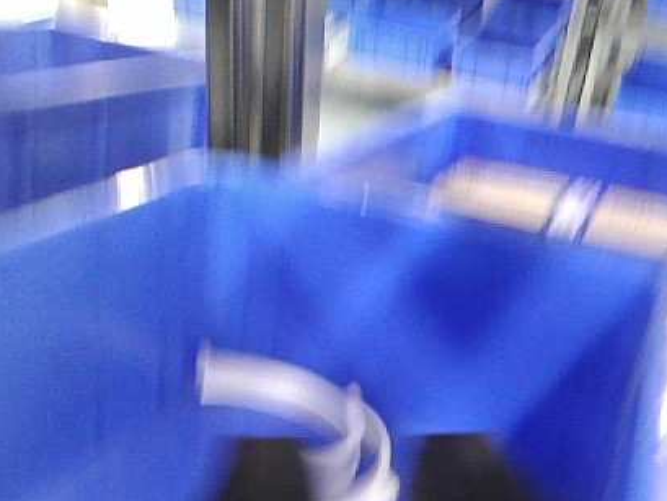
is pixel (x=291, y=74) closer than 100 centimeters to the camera yes
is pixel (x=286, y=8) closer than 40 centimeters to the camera no
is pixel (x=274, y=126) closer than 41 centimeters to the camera no
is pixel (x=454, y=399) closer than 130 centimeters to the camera yes
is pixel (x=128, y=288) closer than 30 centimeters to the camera no
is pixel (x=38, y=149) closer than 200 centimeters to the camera yes
